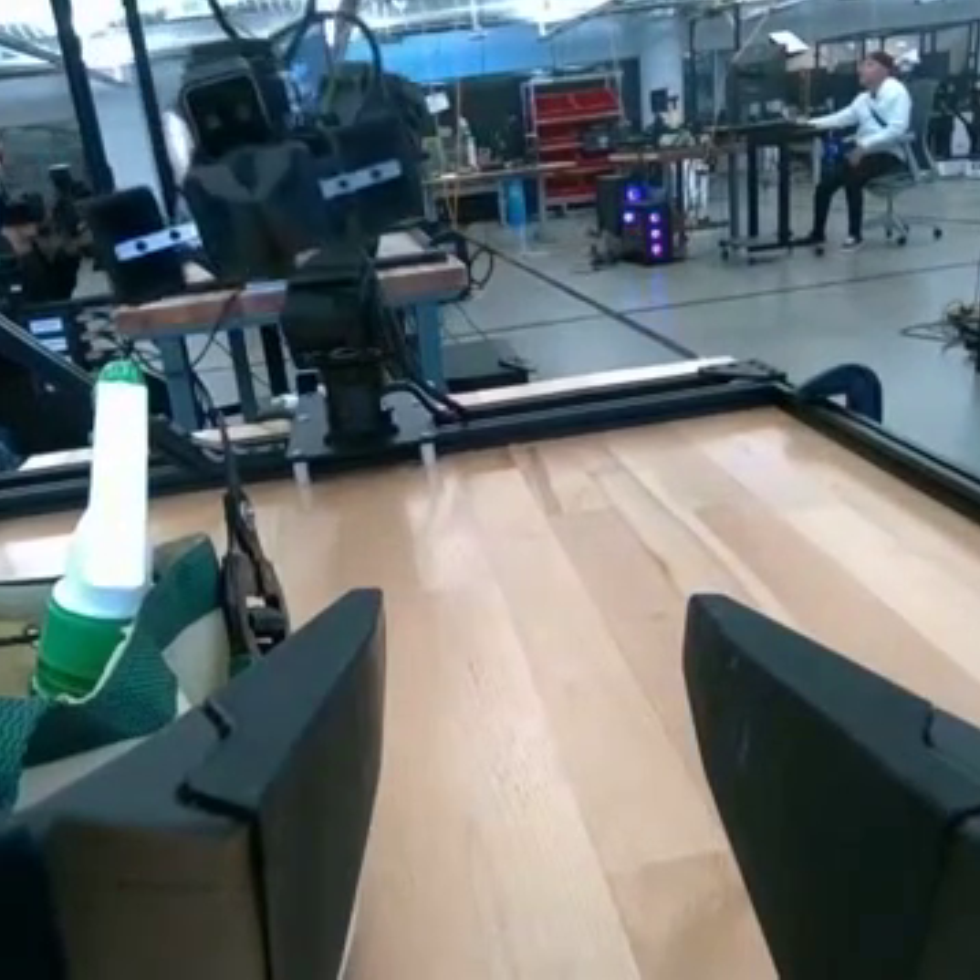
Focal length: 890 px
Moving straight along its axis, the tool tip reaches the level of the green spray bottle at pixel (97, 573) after 10.6 cm.
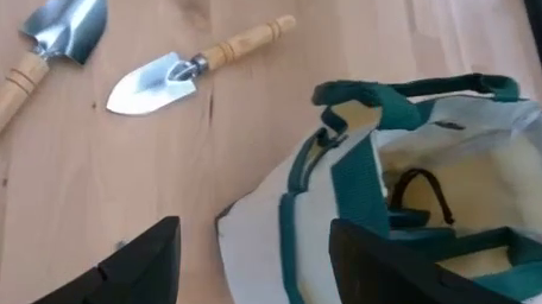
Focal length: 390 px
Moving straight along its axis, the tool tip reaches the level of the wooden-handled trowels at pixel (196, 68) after 21.6 cm.
